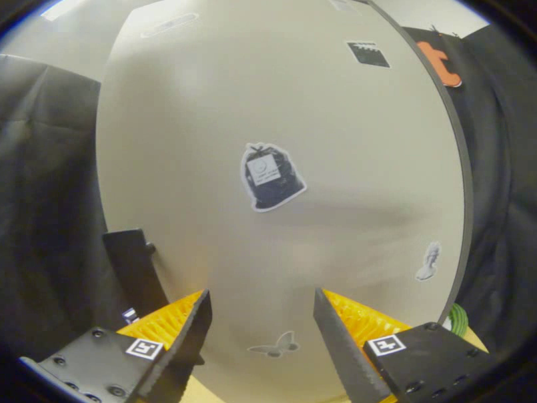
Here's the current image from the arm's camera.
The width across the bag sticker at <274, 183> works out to 3.7 cm.
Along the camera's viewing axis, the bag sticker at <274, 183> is 14.5 cm out.
